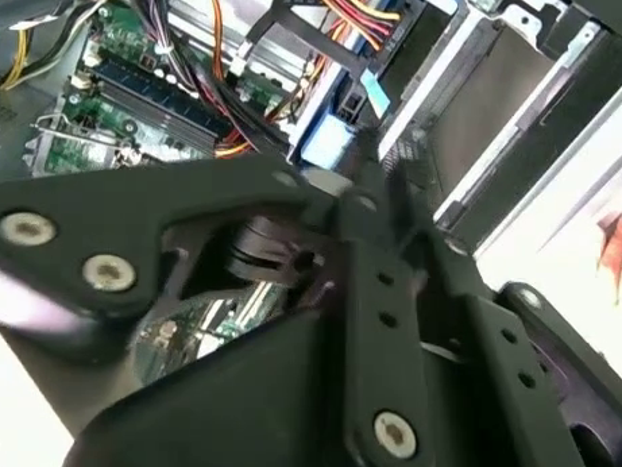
I'd like the distance from the camera to point [560, 367]. In m, please.
=> about 0.105 m
Point [441, 192] — depth? In m, please.
=> about 0.322 m
Quick sanity check: point [207, 161] more than 0.2 m out from the camera? Yes or no?
=> no
what depth is point [424, 46] at
In m, please.
=> about 0.229 m
How far is point [570, 280] from me, looking through this camera? In m, please.
=> about 0.479 m
Say the depth of point [493, 367]. In m, please.
=> about 0.083 m
Estimate depth: point [532, 123]. In m, please.
=> about 0.227 m
